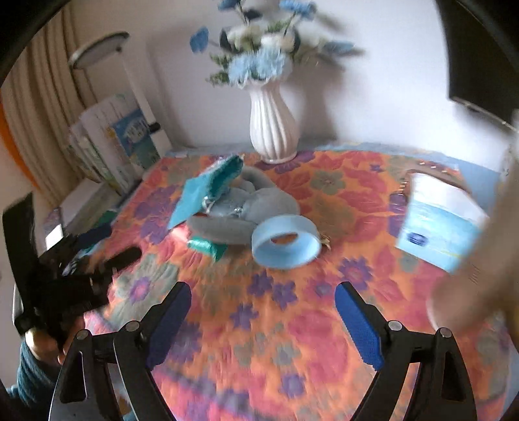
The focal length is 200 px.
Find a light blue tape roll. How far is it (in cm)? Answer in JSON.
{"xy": [292, 255], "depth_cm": 21.6}
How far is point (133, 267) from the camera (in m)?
0.271
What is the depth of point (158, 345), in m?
0.064
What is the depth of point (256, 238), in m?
0.187
